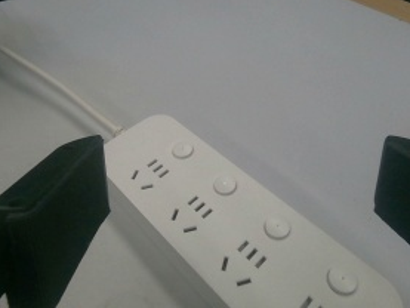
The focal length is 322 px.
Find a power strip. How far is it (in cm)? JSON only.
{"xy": [240, 225], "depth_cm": 18.8}
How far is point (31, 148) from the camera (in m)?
0.276
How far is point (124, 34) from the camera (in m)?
0.401
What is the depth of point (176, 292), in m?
0.193
